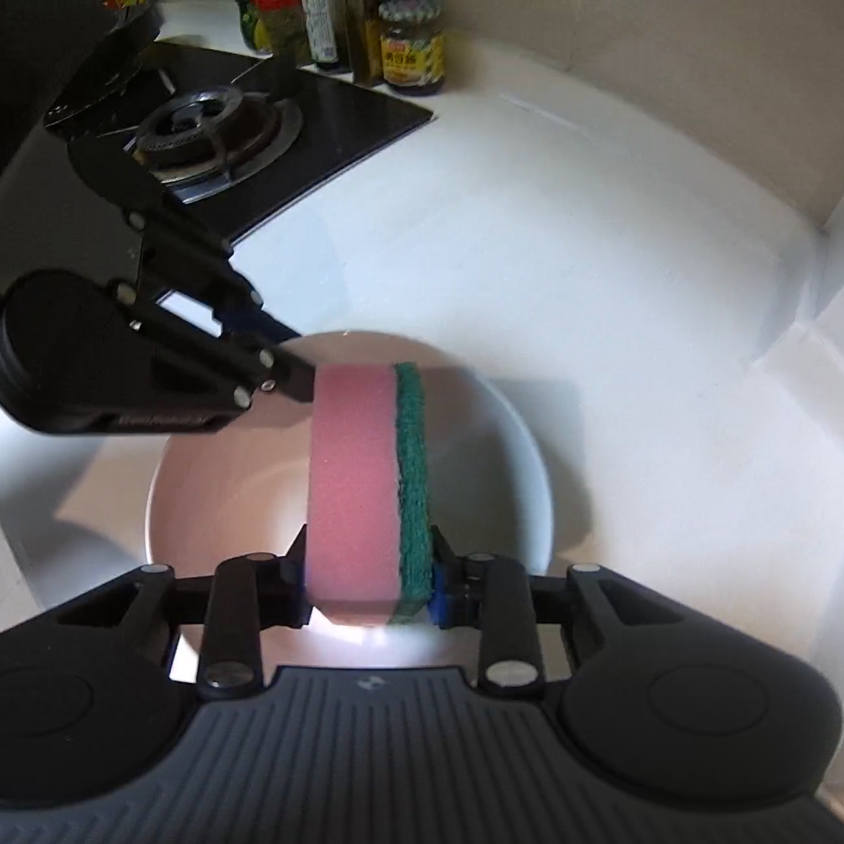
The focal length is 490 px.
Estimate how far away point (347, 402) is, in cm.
11.2
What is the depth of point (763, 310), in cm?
29.2
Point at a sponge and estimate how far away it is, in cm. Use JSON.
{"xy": [368, 540], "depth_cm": 9.8}
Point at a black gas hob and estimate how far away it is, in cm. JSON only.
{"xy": [180, 115], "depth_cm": 41.4}
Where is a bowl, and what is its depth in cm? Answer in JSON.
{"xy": [227, 493], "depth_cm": 24.1}
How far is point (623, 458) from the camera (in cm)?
25.7
